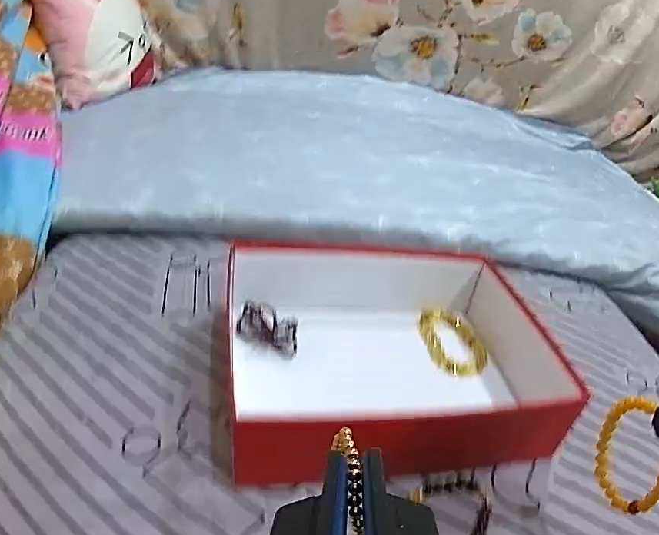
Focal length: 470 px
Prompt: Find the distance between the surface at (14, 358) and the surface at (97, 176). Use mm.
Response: I'd say 289 millimetres.

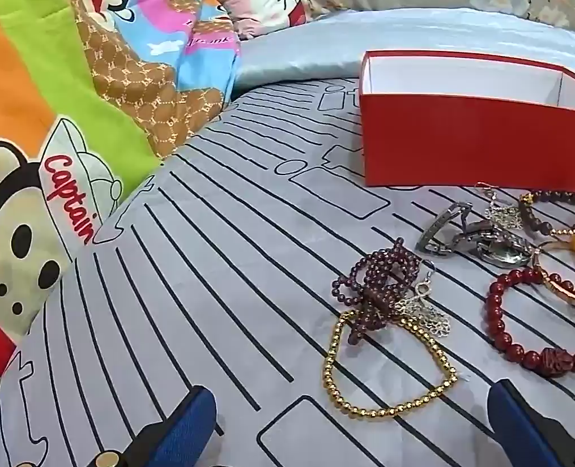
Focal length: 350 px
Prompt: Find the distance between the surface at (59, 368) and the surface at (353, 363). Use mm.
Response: I'd say 170 millimetres.

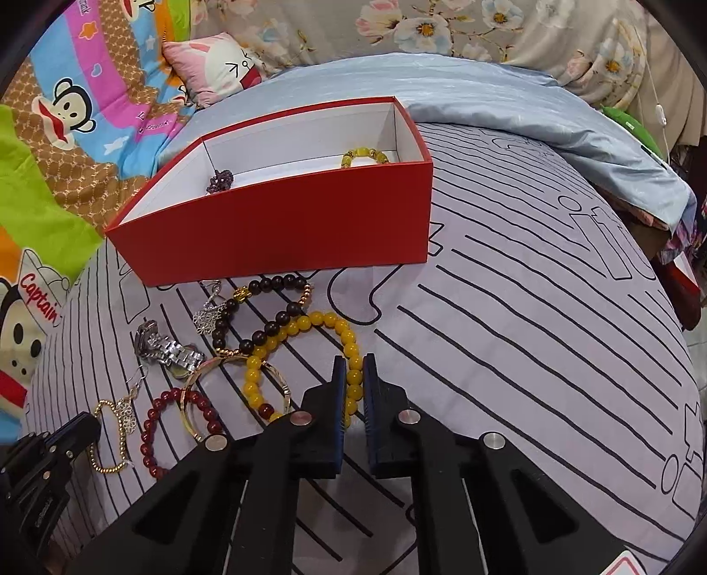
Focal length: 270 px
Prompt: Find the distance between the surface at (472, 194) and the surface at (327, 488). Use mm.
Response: I'd say 226 millimetres.

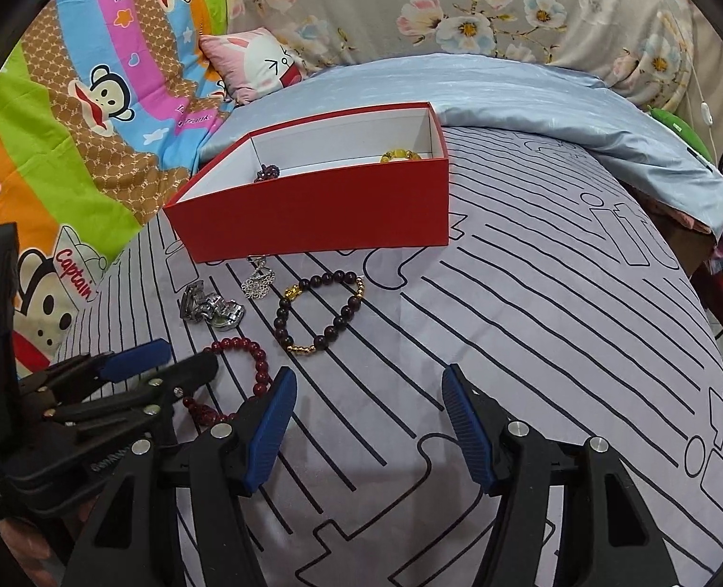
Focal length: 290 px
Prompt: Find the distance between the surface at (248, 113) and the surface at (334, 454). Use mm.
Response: I'd say 771 millimetres.

